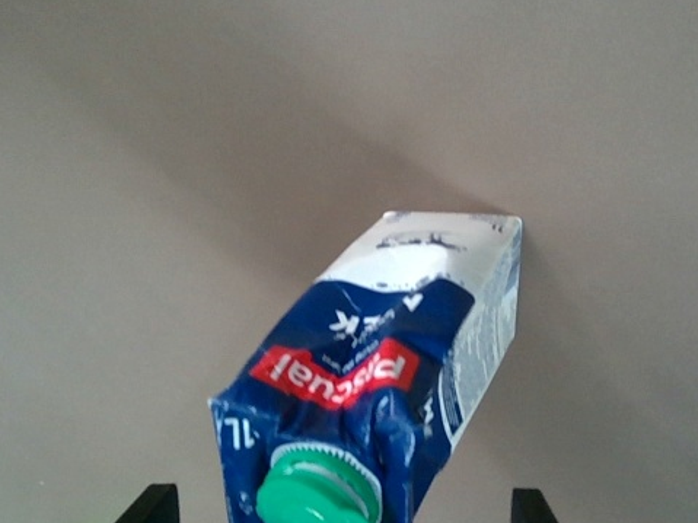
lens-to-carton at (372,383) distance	145 mm
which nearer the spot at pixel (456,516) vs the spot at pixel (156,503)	the spot at pixel (156,503)
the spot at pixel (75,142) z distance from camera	368 mm
